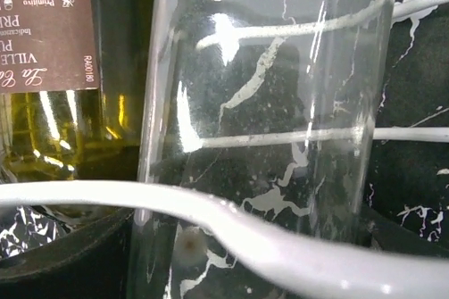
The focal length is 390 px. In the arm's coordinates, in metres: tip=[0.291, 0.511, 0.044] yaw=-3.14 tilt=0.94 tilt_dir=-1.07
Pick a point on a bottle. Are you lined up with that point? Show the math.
Bottle: pixel (58, 29)
Going straight down, the gripper lands at: (278, 185)
Error right in the image ~ -0.032 m
Error up in the image ~ 0.057 m
Image right, in the arm's axes = (cos(yaw), sin(yaw)) = (cos(-3.14), sin(-3.14)) = (-1.000, -0.002)
Image up, in the arm's axes = (-sin(yaw), cos(yaw)) = (0.002, -1.000)
Move = error right * image right + error up * image up = -0.032 * (-1.000, -0.002) + 0.057 * (0.002, -1.000) = (0.032, -0.057) m
Goal = tip + move = (0.291, 0.511) + (0.032, -0.057) = (0.323, 0.454) m
Length of the move = sqrt(0.032**2 + (-0.057)**2) = 0.065 m
Lined up (within 0.02 m)? 0.065 >= 0.02, so no
